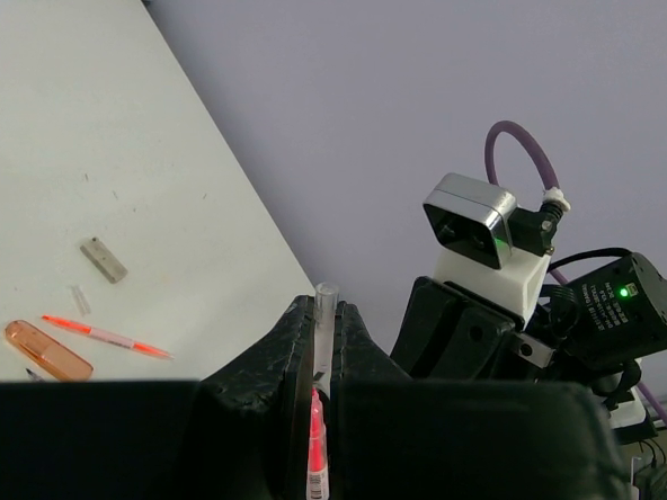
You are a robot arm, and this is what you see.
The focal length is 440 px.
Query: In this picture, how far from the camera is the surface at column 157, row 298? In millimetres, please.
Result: 544 millimetres.
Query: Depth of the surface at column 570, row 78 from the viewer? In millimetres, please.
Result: 596 millimetres.
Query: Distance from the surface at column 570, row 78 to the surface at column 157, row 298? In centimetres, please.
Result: 61.6 centimetres.
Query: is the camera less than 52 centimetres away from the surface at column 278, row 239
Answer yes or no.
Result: No.
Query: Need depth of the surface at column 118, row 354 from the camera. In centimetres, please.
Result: 47.6 centimetres.
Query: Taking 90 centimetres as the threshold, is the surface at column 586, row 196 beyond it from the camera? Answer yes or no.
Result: No.
